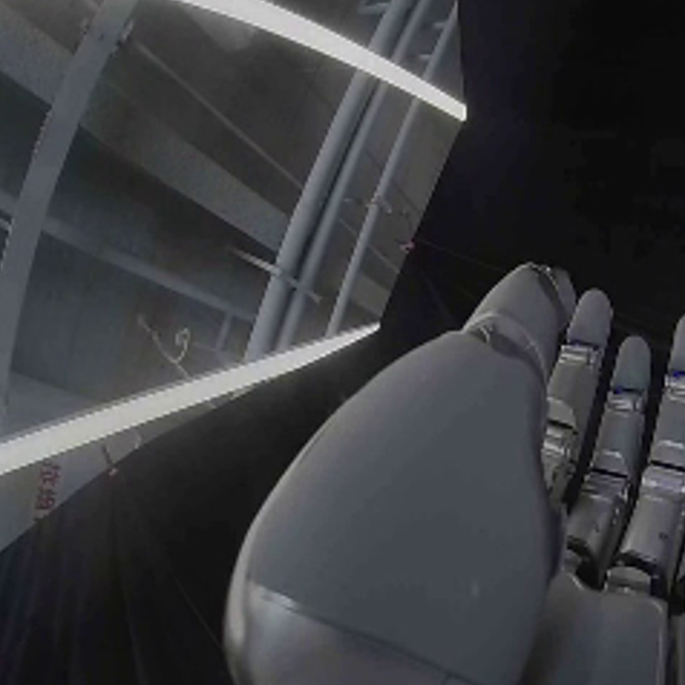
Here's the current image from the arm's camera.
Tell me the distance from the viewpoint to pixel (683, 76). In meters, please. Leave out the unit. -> 0.83
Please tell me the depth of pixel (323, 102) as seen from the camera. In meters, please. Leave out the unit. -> 2.63
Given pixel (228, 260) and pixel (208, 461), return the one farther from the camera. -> pixel (228, 260)
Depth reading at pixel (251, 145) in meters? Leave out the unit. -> 2.42
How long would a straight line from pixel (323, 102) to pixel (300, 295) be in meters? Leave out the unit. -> 1.16
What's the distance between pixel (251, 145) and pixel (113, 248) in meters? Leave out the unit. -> 0.98
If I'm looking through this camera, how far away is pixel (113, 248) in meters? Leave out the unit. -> 2.08
